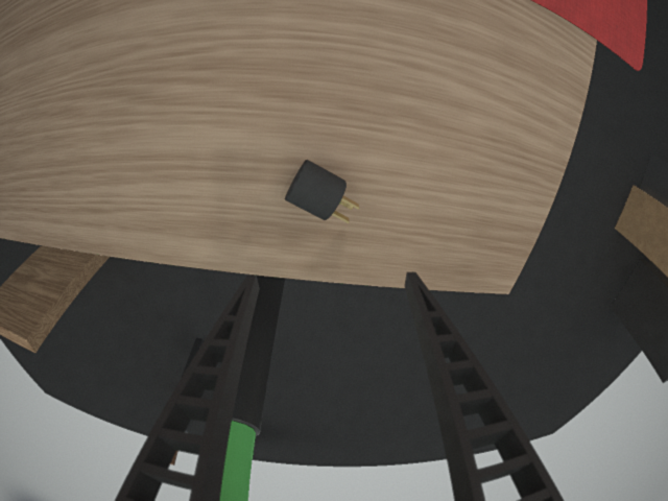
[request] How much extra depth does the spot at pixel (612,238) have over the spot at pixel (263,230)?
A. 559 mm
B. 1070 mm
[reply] B
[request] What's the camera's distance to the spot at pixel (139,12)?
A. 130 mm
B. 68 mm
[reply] A
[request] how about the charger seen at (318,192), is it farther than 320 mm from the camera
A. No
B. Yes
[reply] A
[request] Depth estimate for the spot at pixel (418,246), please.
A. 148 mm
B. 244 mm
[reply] B
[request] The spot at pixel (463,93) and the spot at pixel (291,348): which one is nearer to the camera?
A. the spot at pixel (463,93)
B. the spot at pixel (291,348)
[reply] A
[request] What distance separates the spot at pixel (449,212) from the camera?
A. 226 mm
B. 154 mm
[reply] A
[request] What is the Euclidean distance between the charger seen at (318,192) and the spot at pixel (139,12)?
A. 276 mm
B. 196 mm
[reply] B
